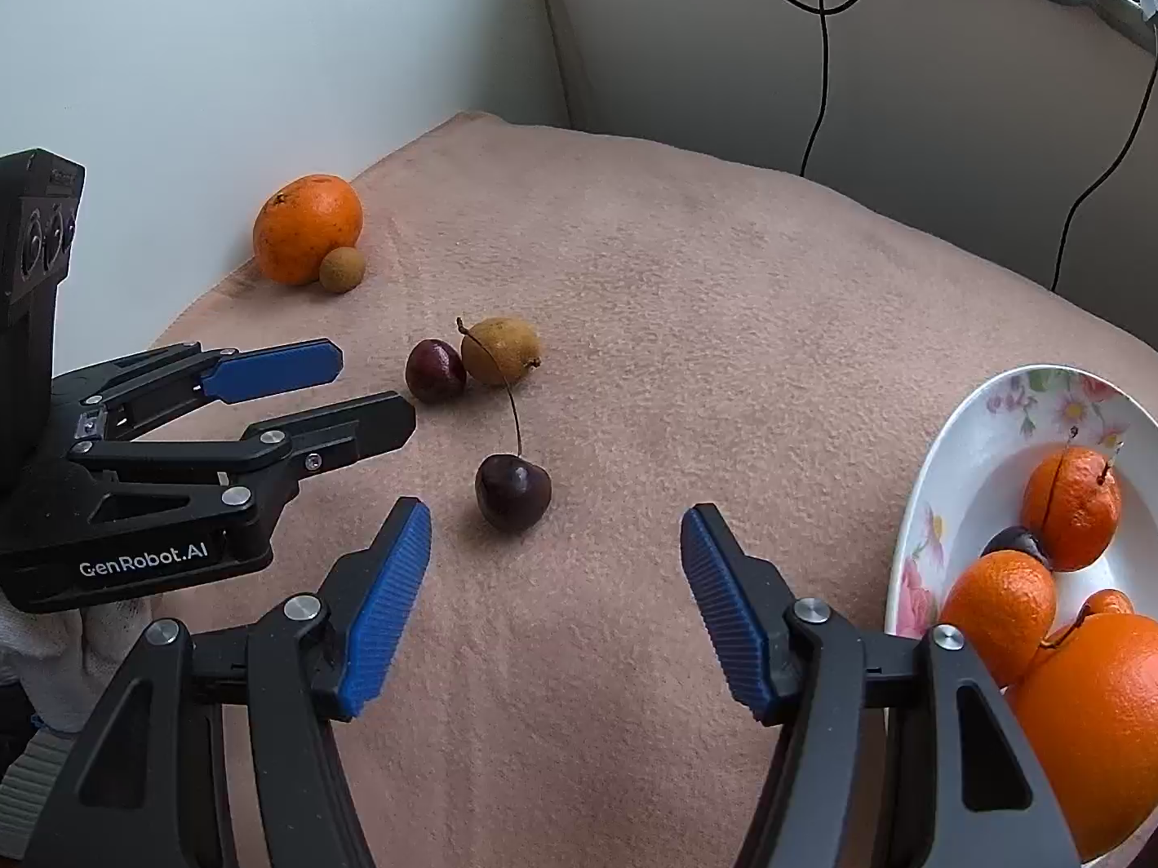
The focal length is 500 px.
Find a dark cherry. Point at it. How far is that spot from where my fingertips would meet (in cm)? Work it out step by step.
Where the fingertips would meet: pixel (554, 521), depth: about 12.9 cm
Dark cherry: pixel (435, 373), depth: about 19.2 cm
Ahead = object depth - fingertip depth = 19.2 - 12.9 = 6.3 cm
Right of the fingertips: about -4.6 cm
Down from the fingertips: about -4.0 cm
Distance = sqrt(ahead^2 + right^2 + down^2) = sqrt(6.3^2 + (-4.6)^2 + (-4.0)^2) = 8.8 cm
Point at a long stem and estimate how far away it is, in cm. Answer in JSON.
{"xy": [490, 355], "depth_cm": 18.5}
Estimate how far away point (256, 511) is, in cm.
9.6
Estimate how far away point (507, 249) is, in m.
0.25
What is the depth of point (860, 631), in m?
0.07
